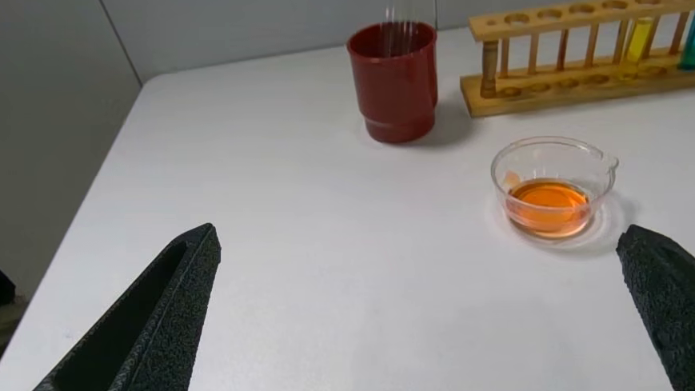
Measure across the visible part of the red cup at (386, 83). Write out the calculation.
Physical size ≈ 7.3 cm
Edge pixels: (355, 84), (436, 82)
Size in pixels = √((436 - 355)² + (84 - 82)²) = 81 px
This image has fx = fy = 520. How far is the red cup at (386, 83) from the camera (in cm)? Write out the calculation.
Depth = focal length × physical size / size in pixels = 520 × 7.3 / 81 = 46.9 cm
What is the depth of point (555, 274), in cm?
36.2
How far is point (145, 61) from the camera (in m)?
0.686
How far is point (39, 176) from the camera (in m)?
0.812
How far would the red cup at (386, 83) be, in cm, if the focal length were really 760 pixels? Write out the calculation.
Depth = focal length × physical size / size in pixels = 760 × 7.3 / 81 = 68.5 cm
